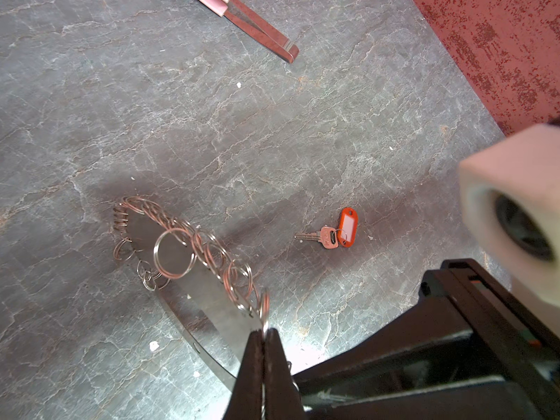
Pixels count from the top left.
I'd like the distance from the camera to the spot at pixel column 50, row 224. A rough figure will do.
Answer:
Around 193mm.
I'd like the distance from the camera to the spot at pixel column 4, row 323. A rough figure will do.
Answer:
Around 166mm.
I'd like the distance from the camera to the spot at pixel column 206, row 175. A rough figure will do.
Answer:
Around 254mm.
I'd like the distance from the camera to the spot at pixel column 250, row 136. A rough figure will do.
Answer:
Around 286mm.
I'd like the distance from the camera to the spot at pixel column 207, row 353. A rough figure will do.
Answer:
Around 204mm.
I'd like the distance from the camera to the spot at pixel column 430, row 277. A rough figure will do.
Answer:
Around 126mm.
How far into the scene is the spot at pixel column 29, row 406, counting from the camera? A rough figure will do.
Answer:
Around 160mm.
